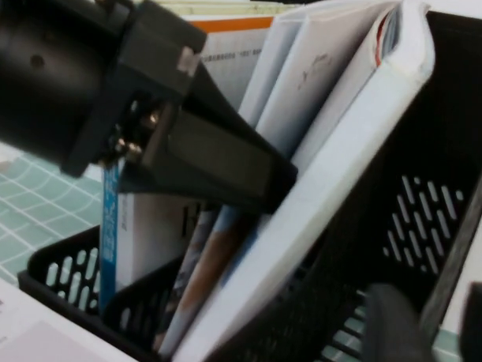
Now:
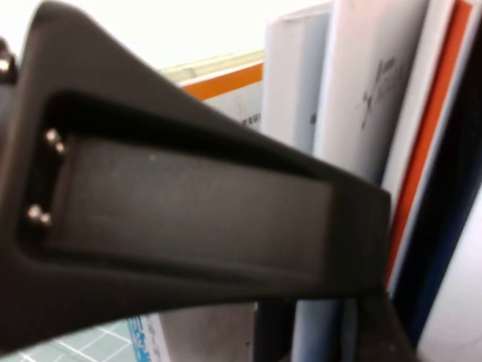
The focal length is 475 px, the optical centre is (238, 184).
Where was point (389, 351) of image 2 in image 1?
on the gripper
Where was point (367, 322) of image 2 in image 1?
on the gripper
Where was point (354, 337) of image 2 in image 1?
on the gripper
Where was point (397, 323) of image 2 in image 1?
on the gripper
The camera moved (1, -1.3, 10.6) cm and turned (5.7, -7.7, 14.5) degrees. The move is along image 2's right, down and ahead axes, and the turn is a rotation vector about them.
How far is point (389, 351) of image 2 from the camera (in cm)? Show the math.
Same point in image 1: it moves with the camera, so can't triangulate
Depth by eye ≈ 8.1 cm
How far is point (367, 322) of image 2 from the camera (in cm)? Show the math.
Same point in image 1: it moves with the camera, so can't triangulate
Depth by eye ≈ 9.0 cm
